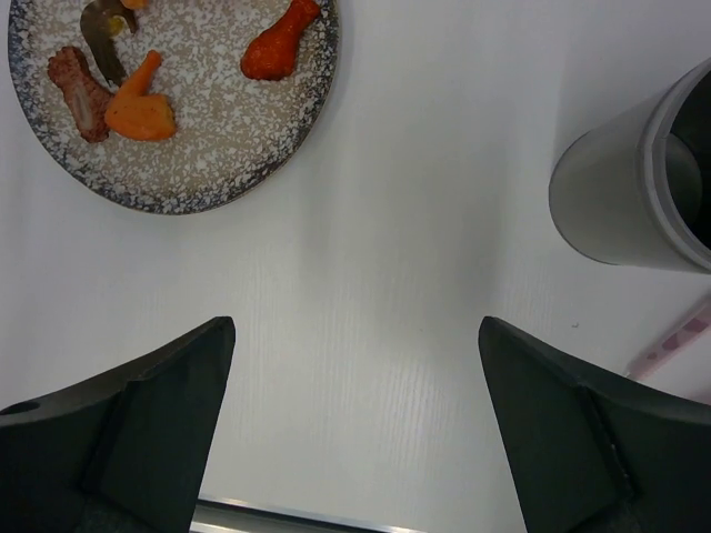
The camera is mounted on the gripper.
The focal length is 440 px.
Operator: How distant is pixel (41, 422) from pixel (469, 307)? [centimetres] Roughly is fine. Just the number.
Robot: 31
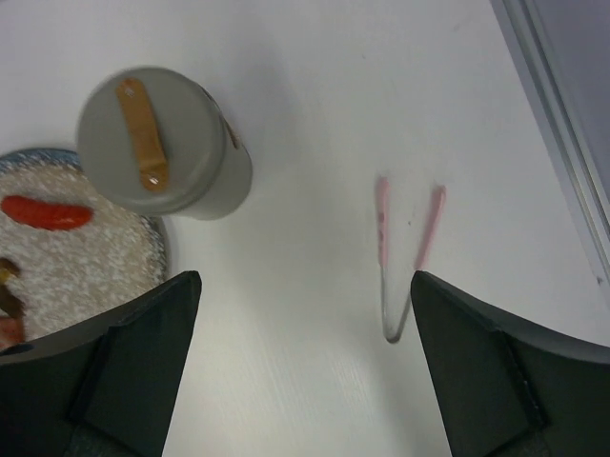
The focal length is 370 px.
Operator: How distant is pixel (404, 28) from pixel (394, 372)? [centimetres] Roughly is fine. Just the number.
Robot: 39
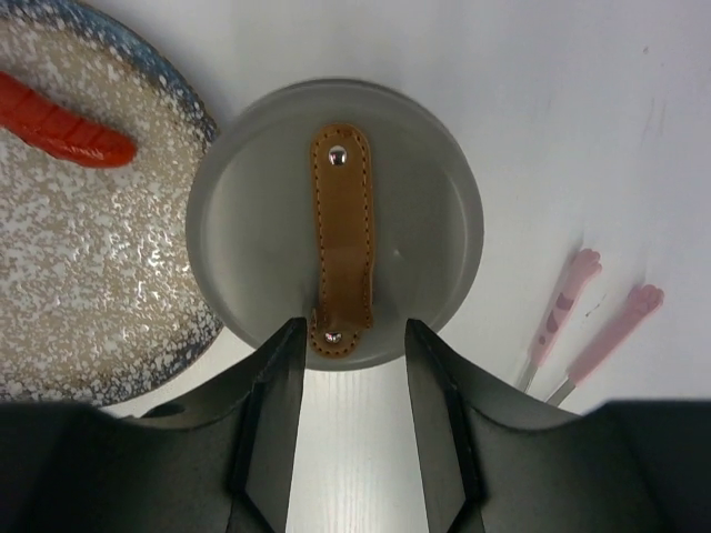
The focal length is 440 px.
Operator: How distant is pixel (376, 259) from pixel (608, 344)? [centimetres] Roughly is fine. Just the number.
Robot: 28
